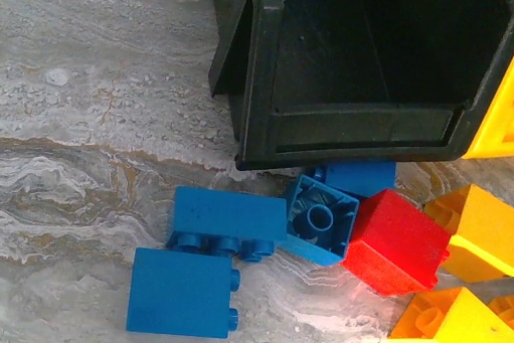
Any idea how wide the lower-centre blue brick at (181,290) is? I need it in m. It measures about 0.038 m.
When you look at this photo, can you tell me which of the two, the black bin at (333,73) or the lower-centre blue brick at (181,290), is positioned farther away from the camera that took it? My answer is the black bin.
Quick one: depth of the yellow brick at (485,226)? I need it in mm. I'd estimate 188 mm.
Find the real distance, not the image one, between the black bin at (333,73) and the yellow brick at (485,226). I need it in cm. Close to 11.6 cm.
